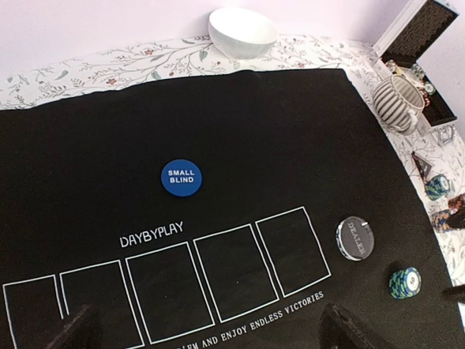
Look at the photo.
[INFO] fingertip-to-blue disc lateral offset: Left by 3 cm
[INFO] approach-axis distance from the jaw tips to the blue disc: 23 cm
